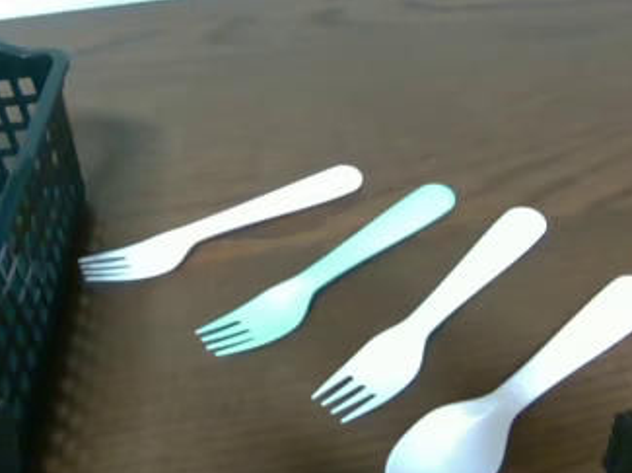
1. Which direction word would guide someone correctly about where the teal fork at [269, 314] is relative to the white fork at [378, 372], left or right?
left
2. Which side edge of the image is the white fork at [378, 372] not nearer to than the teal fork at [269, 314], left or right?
left
